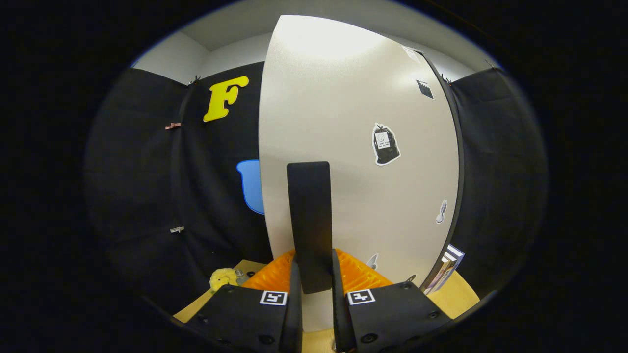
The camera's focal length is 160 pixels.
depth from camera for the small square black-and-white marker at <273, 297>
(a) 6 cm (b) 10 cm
a

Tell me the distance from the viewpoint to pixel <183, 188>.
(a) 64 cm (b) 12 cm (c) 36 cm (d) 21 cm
a

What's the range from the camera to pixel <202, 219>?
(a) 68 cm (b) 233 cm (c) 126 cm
a

